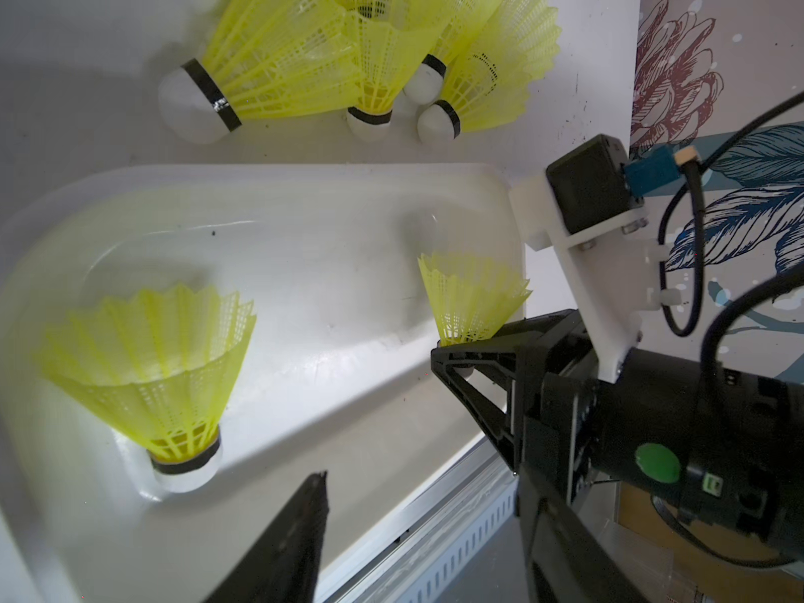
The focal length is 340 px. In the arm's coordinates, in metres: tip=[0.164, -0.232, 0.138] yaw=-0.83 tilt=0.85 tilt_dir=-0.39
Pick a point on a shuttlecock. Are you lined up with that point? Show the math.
Shuttlecock: at (276, 66)
Going straight down, the gripper lands at: (260, 372)
Gap right in the image ≈ -0.001 m
Gap up in the image ≈ 0.128 m
Image right, in the arm's axes = (cos(yaw), sin(yaw)) = (cos(-0.83), sin(-0.83)) = (0.675, -0.738)
Image up, in the arm's axes = (-sin(yaw), cos(yaw)) = (0.738, 0.675)
Move = gap right × image right + gap up × image up = -0.001 × (0.675, -0.738) + 0.128 × (0.738, 0.675) = (0.094, 0.087) m
Goal = tip + move = (0.164, -0.232) + (0.094, 0.087) = (0.258, -0.145) m
Length of the move = √(0.094² + 0.087²) = 0.128 m
Lined up (within 0.02 m)? 0.128 ≥ 0.02, so no
